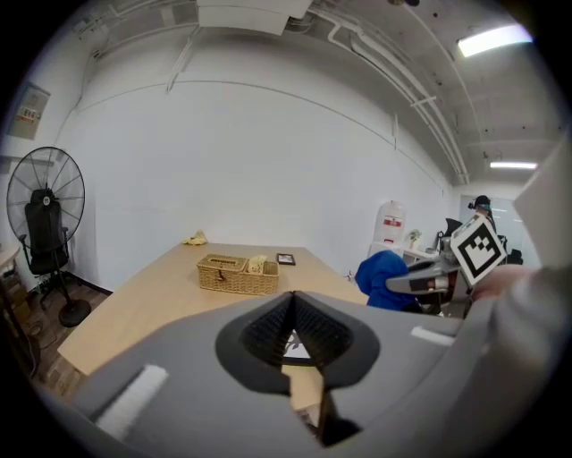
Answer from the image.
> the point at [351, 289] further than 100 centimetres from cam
no
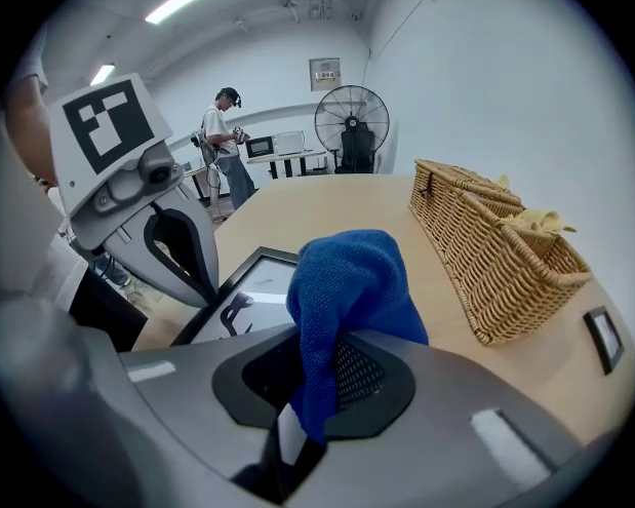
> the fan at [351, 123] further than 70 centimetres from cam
yes
